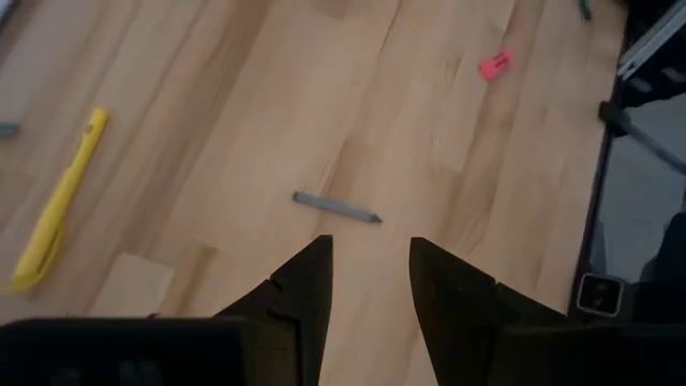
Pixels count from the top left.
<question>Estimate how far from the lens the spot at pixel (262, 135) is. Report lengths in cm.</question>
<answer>30.4 centimeters from the camera.</answer>
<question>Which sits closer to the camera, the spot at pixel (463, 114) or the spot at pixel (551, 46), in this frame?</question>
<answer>The nearer one is the spot at pixel (463, 114).</answer>
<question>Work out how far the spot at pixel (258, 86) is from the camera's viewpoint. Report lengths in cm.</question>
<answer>That's 30.7 centimeters.</answer>
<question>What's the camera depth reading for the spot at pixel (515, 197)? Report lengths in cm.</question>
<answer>It's 40.3 centimeters away.</answer>
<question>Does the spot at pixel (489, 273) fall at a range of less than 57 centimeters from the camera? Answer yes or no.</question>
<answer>yes</answer>
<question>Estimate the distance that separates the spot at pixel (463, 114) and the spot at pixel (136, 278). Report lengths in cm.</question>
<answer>Roughly 35.1 centimeters in a straight line.</answer>
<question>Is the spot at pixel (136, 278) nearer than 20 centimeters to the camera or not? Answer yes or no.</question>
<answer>no</answer>
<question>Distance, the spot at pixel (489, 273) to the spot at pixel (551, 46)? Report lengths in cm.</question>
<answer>Looks like 30.7 centimeters.</answer>
